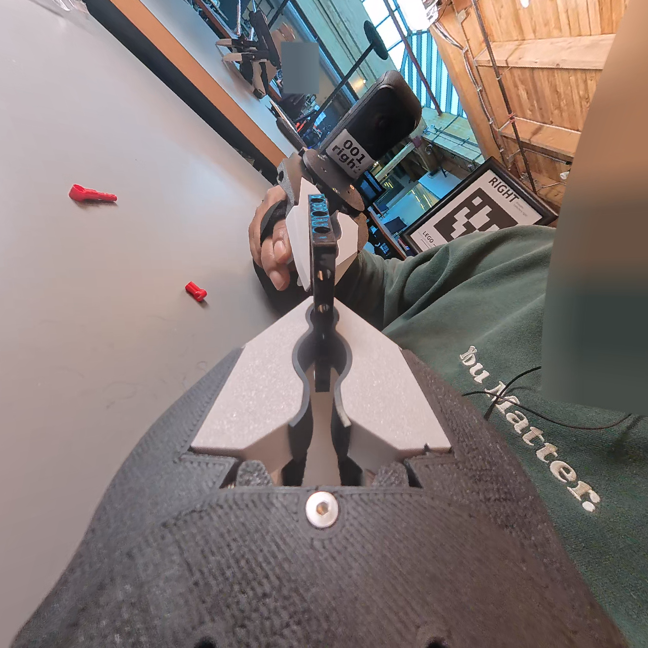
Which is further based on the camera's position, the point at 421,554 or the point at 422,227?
the point at 422,227

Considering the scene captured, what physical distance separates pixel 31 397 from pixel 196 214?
23.8cm

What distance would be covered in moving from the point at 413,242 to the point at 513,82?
5093mm

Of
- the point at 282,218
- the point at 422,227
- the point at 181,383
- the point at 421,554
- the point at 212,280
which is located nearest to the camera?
the point at 421,554

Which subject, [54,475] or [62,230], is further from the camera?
[62,230]

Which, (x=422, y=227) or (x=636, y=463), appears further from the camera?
(x=422, y=227)

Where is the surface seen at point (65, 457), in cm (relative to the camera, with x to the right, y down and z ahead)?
(-10.5, 5.5, 11.1)

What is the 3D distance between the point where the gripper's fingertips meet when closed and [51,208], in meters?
0.183

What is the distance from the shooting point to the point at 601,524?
16.2 centimetres

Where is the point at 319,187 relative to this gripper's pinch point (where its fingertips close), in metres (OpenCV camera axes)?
(-0.004, -0.102, 0.078)

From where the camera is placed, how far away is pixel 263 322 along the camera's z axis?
0.896 feet

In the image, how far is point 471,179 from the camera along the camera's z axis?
0.775 meters

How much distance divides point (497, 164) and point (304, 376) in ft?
3.052

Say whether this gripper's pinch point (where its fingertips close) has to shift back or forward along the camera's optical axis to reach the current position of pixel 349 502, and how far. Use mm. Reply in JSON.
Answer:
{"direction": "back", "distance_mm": 102}

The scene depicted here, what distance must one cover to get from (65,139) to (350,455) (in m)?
0.316

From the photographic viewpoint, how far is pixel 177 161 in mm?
337

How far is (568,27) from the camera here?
2.963m

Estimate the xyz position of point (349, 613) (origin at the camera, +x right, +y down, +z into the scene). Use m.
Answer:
(0.004, 0.042, 0.039)

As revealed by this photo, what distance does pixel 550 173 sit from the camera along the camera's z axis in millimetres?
4417

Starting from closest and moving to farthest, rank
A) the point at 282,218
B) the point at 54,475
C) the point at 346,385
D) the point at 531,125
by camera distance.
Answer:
the point at 346,385 → the point at 54,475 → the point at 282,218 → the point at 531,125

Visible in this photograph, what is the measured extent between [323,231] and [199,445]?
7.8 cm

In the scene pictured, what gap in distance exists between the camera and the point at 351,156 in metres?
0.253

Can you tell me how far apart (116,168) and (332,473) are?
0.324 m

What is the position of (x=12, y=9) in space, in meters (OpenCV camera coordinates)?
(-0.307, -0.309, 0.267)

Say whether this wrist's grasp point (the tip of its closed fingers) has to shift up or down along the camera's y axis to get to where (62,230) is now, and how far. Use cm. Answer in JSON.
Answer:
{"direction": "up", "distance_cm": 4.4}

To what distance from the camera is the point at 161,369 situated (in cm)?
16.4

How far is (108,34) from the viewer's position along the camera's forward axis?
41.9 centimetres
